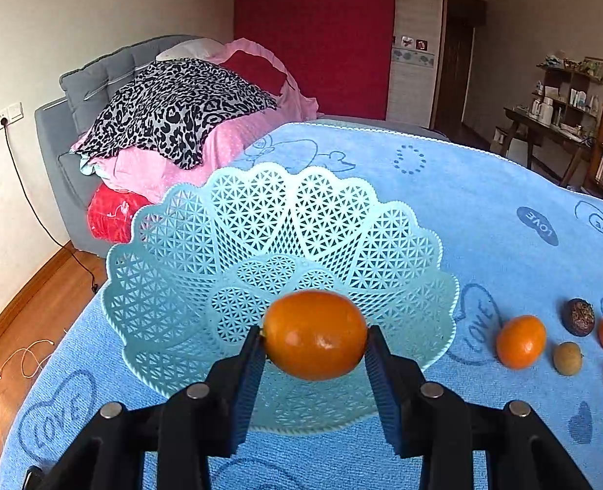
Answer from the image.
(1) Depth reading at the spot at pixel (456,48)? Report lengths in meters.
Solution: 3.98
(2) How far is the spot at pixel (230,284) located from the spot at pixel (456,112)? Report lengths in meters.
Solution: 5.75
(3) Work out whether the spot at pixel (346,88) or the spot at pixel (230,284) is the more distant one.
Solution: spot at pixel (346,88)
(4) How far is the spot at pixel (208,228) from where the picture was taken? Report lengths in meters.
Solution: 0.23
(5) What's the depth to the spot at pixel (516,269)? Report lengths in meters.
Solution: 0.24
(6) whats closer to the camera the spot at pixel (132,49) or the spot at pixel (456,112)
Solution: spot at pixel (132,49)
